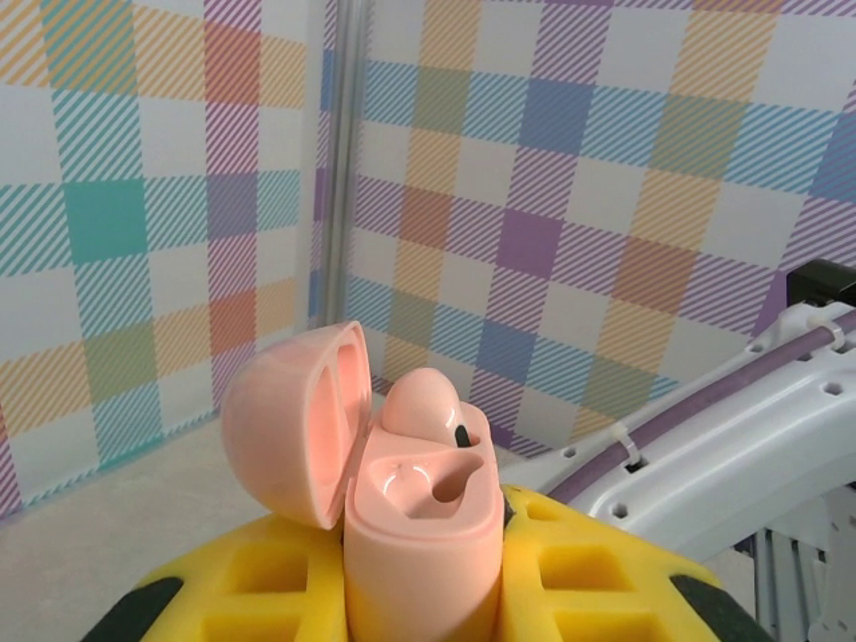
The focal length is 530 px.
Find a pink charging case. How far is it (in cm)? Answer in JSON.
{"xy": [310, 454], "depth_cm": 6.3}
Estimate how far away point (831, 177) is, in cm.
57.3
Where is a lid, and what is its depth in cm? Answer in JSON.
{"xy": [296, 408], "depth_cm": 6.2}
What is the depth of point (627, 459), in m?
0.197
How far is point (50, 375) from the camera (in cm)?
57.4
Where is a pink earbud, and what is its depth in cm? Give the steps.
Location: (423, 404)
Opposite edges: (389, 395), (461, 411)
Size in pixels = √((461 − 389)² + (411 − 395)²) = 74 px
Actual size ≈ 1.2 cm
Depth = focal length × actual size / size in pixels = 530 × 1.2 / 74 = 8.6 cm
